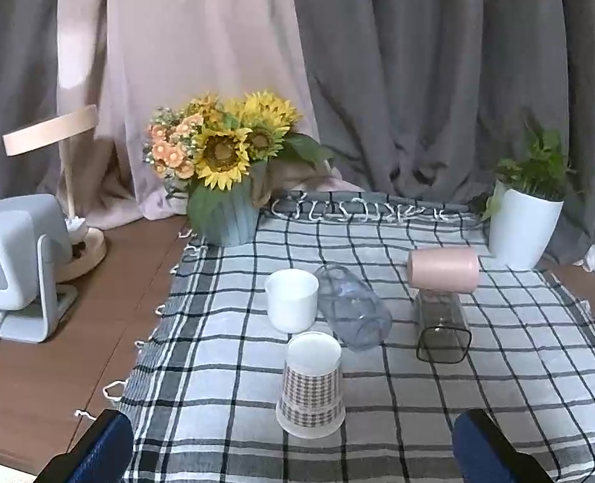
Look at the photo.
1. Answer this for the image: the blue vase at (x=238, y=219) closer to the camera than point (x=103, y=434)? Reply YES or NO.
NO
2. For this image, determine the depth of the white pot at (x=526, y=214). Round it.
Around 24 inches
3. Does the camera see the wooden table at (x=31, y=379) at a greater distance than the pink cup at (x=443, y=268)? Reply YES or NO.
NO
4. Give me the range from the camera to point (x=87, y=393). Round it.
Around 16 inches
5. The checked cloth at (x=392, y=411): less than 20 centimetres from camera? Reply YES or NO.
NO
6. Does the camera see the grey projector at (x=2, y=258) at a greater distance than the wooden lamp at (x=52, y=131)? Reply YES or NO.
NO
